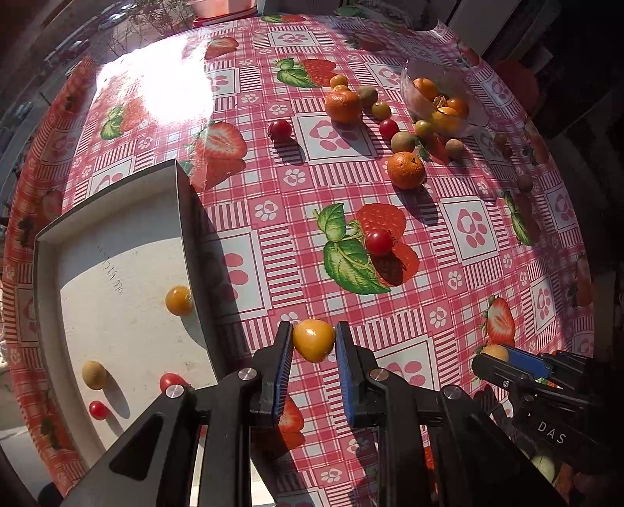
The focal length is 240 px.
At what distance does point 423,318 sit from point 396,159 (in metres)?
0.143

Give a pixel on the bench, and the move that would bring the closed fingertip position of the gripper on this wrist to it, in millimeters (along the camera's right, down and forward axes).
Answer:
(390, 320), offset (63, 10, 59)

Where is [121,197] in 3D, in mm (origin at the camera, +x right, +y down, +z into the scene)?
(-175, -63, 160)

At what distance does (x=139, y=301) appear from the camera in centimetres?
16.2

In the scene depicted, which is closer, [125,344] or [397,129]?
[125,344]

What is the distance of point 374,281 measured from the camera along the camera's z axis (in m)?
0.194

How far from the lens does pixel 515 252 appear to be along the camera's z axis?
0.730 feet

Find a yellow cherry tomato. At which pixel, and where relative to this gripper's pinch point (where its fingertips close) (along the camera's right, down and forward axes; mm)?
(313, 339), offset (0, 0, -21)

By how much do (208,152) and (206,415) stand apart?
0.219 m

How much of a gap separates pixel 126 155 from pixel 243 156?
14.9cm

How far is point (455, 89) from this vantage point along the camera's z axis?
225 millimetres

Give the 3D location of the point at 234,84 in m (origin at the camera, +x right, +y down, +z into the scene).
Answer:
(-0.098, -0.222, 0.221)

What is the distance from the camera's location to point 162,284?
0.168 metres

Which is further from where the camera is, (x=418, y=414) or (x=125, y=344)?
(x=125, y=344)

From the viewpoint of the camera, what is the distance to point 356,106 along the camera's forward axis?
198mm

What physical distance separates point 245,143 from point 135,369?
231 millimetres

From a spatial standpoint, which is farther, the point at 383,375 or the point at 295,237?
the point at 295,237

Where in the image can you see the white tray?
(117,312)

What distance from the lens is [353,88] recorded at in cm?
23.8

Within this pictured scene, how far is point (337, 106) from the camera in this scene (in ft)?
0.647
